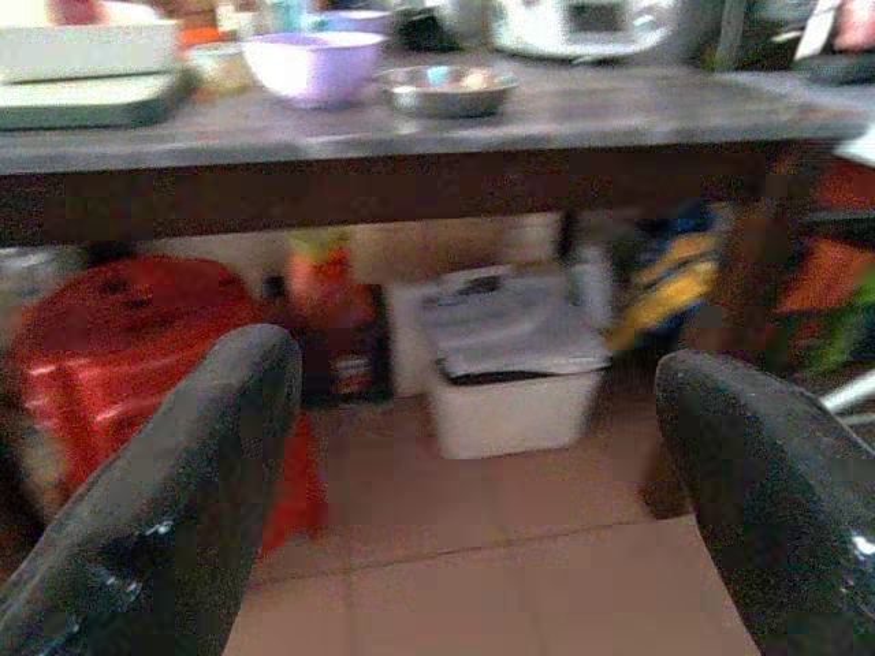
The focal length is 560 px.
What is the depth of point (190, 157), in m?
0.473
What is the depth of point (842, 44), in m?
0.841
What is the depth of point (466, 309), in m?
1.084
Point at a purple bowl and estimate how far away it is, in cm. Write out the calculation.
Location: (323, 69)
Endpoints: (250, 69), (375, 69)
Apparent size = 375 - 250 = 125 px
Actual size: about 12.7 cm
Depth = focal length * actual size / apparent size = 560 * 12.7 / 125 = 56.9 cm
